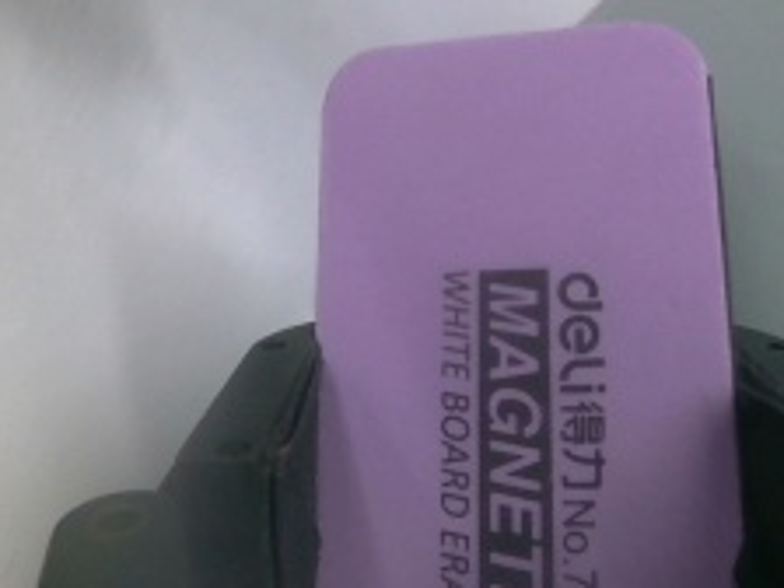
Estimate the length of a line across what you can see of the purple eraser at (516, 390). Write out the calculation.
Physical size ≈ 4.2 cm
Endpoints: (323, 390), (729, 390)
Size in pixels = 729 − 323 = 406 px
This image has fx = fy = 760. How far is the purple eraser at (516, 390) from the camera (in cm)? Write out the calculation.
Distance = focal length × physical size ÷ size in pixels = 760 × 4.2 ÷ 406 = 7.9 cm
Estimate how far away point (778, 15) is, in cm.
11.2
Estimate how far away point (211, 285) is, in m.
0.17
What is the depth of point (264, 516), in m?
0.07
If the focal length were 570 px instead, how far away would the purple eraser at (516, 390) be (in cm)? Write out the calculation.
Distance = focal length × physical size ÷ size in pixels = 570 × 4.2 ÷ 406 = 5.9 cm
